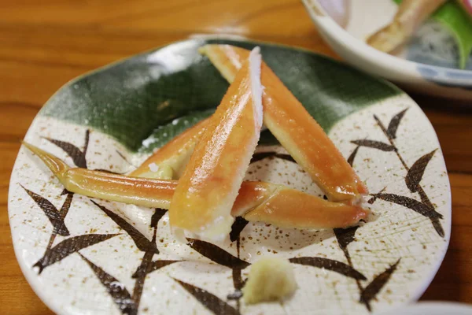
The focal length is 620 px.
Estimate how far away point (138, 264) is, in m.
0.231
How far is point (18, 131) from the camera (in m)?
0.319
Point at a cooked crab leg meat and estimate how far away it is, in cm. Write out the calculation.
Location: (245, 201)
Edge pixels: (23, 142), (366, 216)
Span in pixels = √((366 - 23)² + (216 - 142)²) = 351 px
True span ≈ 14.0 cm
Distance from the camera = focal length × true span / span in pixels = 620 × 14.0 / 351 = 24.7 cm
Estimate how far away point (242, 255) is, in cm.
24.9
